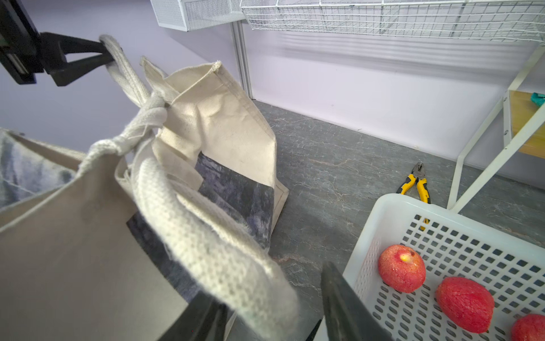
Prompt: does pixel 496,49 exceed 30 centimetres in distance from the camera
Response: Yes.

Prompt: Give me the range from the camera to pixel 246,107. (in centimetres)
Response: It's 25.5 centimetres away.

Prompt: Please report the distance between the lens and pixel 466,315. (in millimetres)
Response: It's about 223 millimetres away.

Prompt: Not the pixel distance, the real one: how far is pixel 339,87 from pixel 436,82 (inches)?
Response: Just about 9.4 inches.

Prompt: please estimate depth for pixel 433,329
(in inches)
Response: About 9.9 inches.

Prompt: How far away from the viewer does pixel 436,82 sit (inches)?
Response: About 17.8 inches from the camera.

